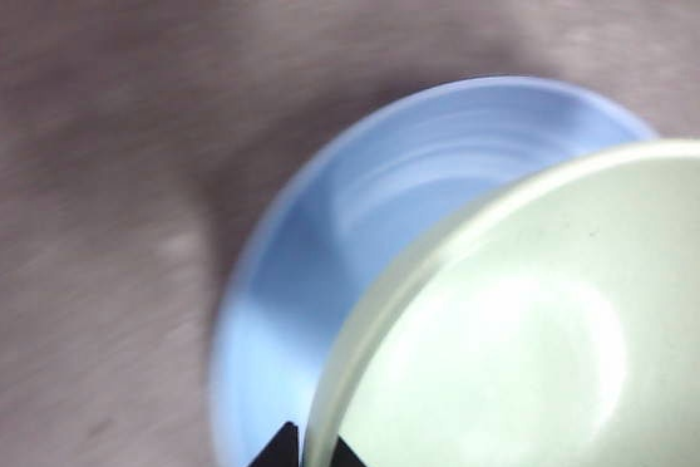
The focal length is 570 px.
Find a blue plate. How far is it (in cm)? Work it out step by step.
Pixel: (450, 143)
Edge pixels: (211, 376), (560, 82)
Span in pixels = √((560 − 211)² + (376 − 82)²) = 456 px
True span ≈ 16.0 cm
Depth = focal length × true span / span in pixels = 570 × 16.0 / 456 = 20.0 cm
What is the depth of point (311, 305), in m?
0.20
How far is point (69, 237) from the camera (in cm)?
19.2
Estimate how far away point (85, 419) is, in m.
0.20
